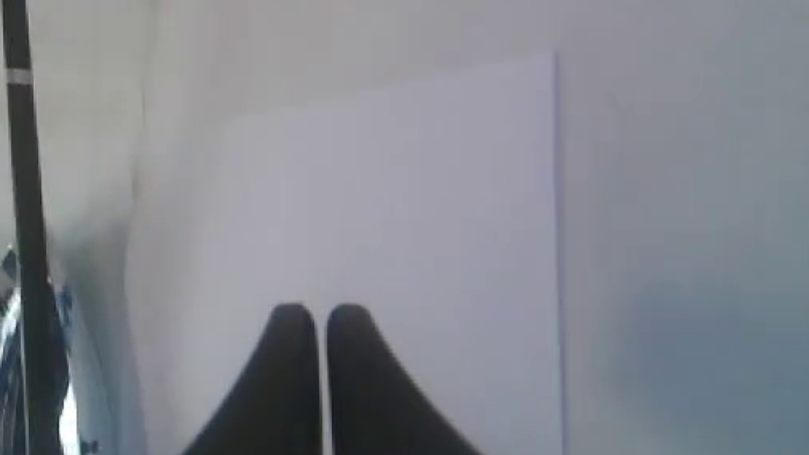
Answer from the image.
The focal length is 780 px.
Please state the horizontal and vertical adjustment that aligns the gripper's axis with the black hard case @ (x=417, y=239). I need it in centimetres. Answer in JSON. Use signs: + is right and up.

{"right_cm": null, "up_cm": null}

